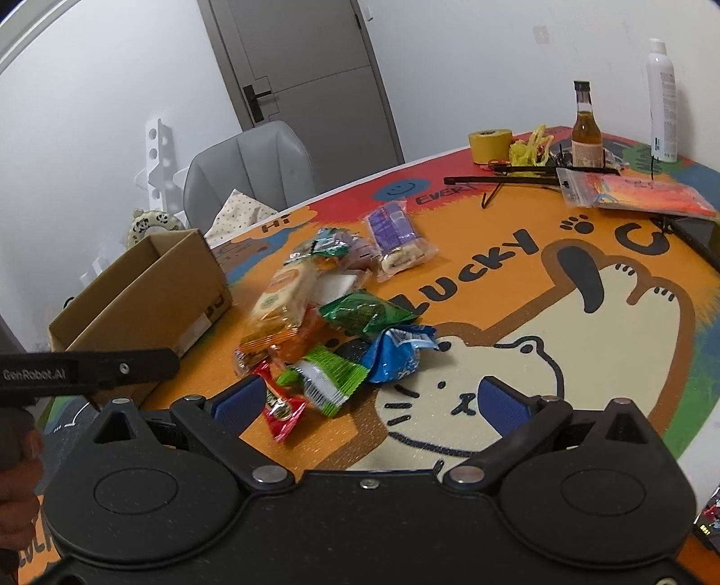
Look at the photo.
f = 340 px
Operator: To carry the blue packet at (x=391, y=358) over to the small brown bottle at (x=586, y=132), should the arm head toward the right side of the frame?
Robot: yes
Operator: Of the left or right border of the picture, which does the tape roll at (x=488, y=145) sit nearer to?
Robot: right
Operator: Sweeping across the picture rightward, which of the red pouch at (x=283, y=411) or the tape roll gets touched last?
Robot: the tape roll
Operator: If the image is covered over from the bottom upward, is the tape roll hidden before the red pouch?
Robot: no
Operator: If a scanner moves across this frame right to left, which of the red pouch or the small brown bottle at (x=586, y=132) gets scanned earlier?
Robot: the small brown bottle
